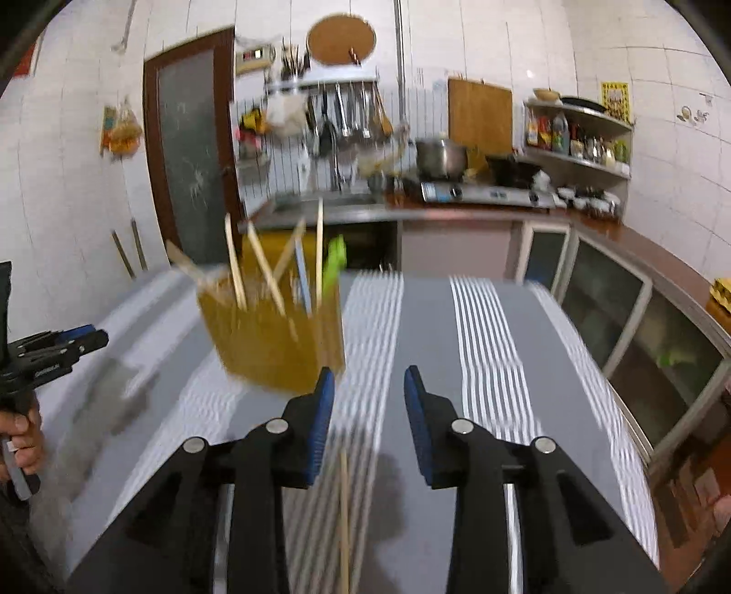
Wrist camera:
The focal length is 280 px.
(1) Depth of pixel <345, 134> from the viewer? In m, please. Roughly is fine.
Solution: 1.23 m
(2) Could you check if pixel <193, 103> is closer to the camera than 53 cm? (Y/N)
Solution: N
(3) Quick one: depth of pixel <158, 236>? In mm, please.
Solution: 1488 mm
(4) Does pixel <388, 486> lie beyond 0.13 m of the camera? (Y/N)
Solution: Y
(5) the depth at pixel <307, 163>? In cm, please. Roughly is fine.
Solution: 134 cm
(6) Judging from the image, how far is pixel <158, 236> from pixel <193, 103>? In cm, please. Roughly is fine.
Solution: 90 cm
